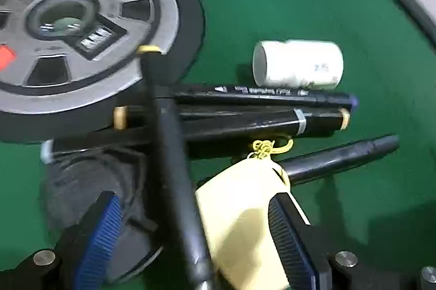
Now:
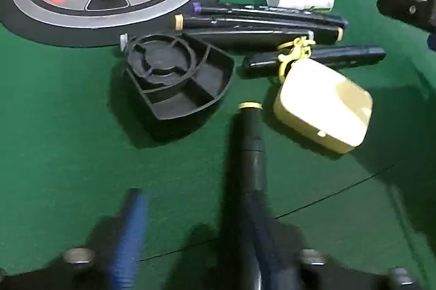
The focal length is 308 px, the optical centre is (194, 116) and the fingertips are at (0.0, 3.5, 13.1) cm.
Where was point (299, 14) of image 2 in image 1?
[290, 96]
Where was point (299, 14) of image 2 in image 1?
[289, 96]
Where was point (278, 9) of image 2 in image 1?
[261, 91]
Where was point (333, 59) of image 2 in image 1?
[329, 166]
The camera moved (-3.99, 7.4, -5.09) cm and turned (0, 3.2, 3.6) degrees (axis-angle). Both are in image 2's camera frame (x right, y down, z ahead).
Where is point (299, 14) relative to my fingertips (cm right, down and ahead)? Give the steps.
Match in image 1: (290, 96)
Lens distortion: too large to triangulate
Depth by eye ≈ 24.0 cm
Right of the camera ≈ 8.9 cm
Down from the camera ≈ -8.7 cm
Offset = (right, down, depth) − fingertips = (8.9, -8.7, 24.0) − (0.0, 3.5, 13.1) = (8.9, -12.2, 10.9) cm
Between the fingers? no
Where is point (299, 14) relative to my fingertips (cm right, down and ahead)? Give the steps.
Match in image 1: (289, 96)
Lens distortion: too large to triangulate
Depth by eye ≈ 23.9 cm
Right of the camera ≈ 8.8 cm
Down from the camera ≈ -8.6 cm
Offset = (right, down, depth) − fingertips = (8.8, -8.6, 23.9) − (0.0, 3.5, 13.1) = (8.8, -12.1, 10.8) cm
Between the fingers? no
